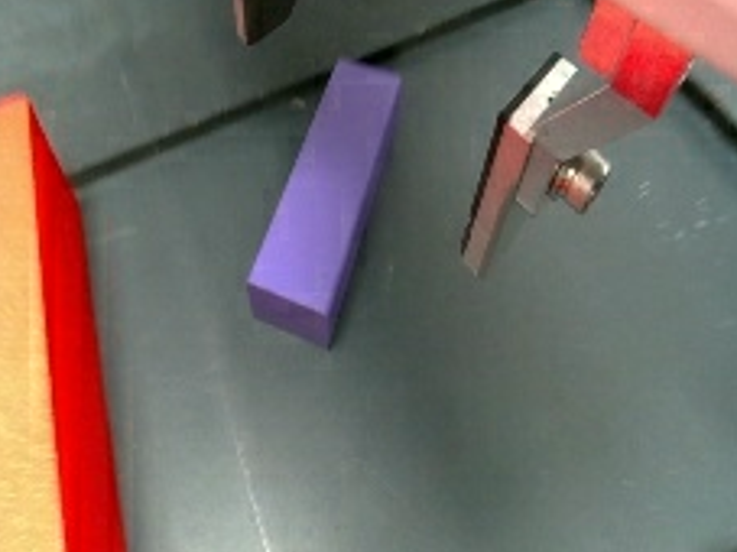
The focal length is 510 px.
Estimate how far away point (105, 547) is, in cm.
14.4
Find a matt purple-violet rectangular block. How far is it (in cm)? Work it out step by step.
Location: (300, 280)
Edge pixels: (286, 188), (367, 212)
Apparent size = √((367 - 286)² + (212 - 188)²) = 84 px
True size ≈ 3.3 cm
Depth = focal length × true size / apparent size = 510 × 3.3 / 84 = 20.0 cm
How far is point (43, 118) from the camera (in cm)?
22.2
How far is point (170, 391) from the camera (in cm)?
18.8
